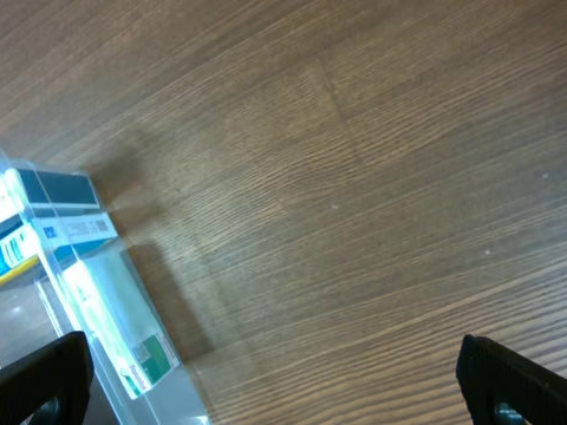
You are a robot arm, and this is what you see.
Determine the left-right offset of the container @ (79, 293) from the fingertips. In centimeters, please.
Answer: Left: 16.4 cm.
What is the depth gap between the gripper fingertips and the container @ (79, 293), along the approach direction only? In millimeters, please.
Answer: 175 mm.
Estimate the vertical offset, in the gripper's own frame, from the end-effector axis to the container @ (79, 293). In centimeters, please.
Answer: Down: 11.4 cm.
